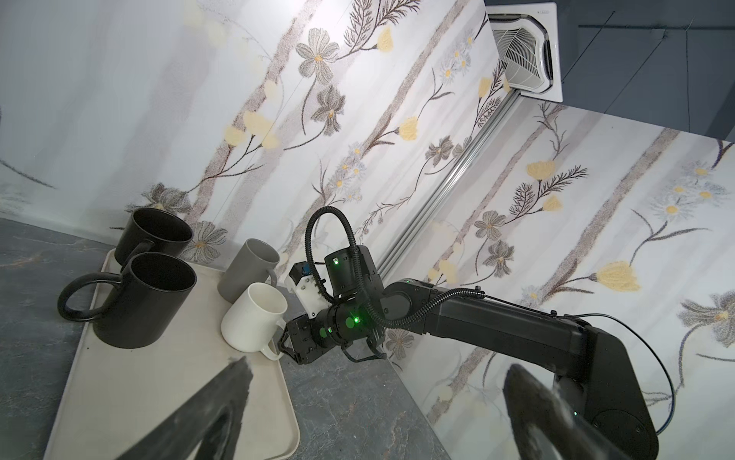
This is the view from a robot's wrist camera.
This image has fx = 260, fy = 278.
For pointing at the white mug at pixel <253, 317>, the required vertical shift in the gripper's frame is down.
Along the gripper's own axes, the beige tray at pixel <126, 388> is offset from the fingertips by 0.30 m left, 0.21 m down and 0.14 m forward.
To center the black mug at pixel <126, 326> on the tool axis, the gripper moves 0.32 m left and 0.17 m down.
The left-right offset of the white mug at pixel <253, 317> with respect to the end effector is 0.21 m left.
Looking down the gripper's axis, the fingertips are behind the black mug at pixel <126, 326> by 0.19 m.
